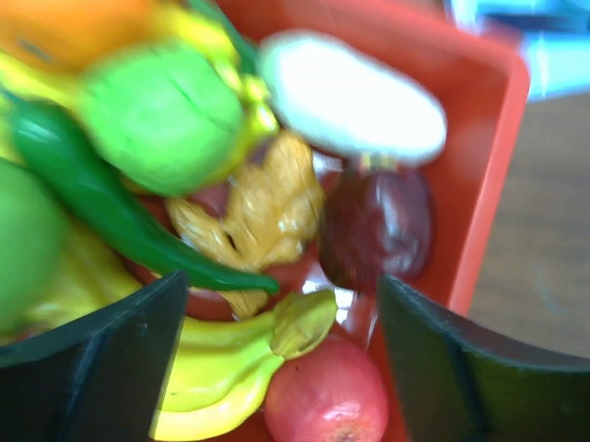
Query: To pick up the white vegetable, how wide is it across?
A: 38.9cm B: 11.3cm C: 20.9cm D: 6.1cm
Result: D
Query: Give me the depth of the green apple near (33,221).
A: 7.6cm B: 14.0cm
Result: B
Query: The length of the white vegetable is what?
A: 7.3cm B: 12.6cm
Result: B
